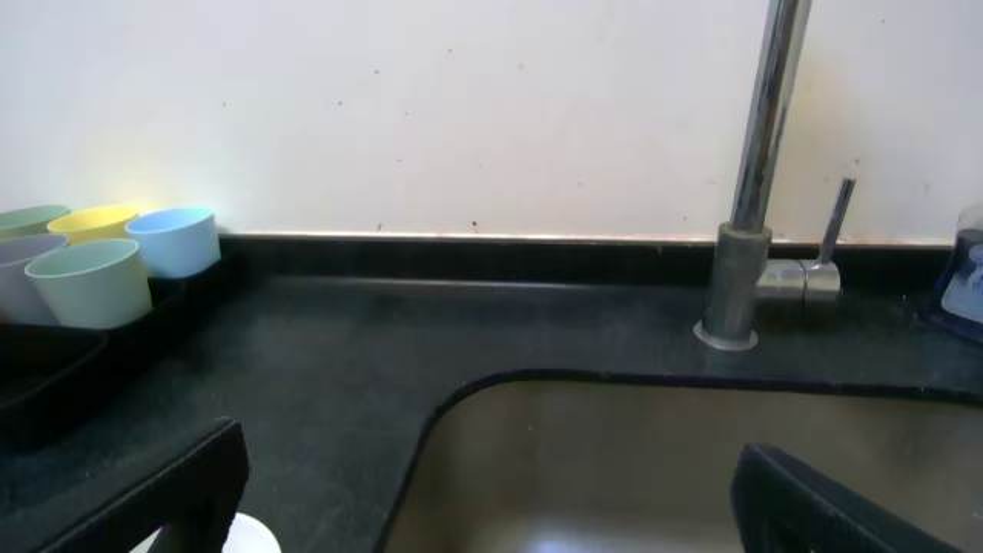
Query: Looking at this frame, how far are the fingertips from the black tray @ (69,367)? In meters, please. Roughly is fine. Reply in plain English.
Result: I estimate 0.38 m.
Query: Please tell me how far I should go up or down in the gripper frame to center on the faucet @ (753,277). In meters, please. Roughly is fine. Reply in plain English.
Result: The up/down offset of the faucet @ (753,277) from the tool axis, in the gripper frame, is 0.10 m down.
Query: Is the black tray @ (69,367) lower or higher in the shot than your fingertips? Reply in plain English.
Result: The black tray @ (69,367) is higher in the shot.
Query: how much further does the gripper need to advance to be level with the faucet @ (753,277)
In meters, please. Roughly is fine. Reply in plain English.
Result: Roughly 0.27 m.
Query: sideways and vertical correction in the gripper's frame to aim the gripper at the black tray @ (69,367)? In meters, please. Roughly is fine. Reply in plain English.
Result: Move the gripper 0.29 m left and 0.14 m down.
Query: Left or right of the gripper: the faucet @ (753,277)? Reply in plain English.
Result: Right, as far as I can tell.
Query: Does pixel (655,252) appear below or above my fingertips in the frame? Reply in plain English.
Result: In the frame, pixel (655,252) is above the fingertips.
